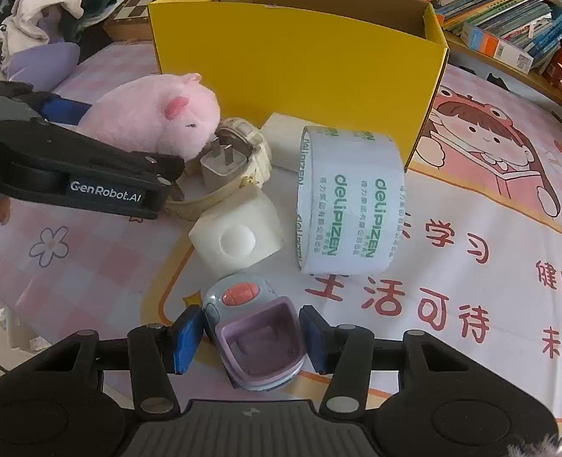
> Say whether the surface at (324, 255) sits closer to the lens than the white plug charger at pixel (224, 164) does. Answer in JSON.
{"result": true}
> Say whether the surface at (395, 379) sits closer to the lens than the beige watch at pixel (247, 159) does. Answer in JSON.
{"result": true}
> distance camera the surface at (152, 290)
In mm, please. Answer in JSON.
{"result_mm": 182}
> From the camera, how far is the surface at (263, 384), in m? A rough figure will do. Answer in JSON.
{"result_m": 0.12}
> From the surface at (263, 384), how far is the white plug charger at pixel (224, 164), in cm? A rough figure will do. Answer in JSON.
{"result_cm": 15}
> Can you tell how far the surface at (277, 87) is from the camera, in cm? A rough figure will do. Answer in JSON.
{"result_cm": 23}
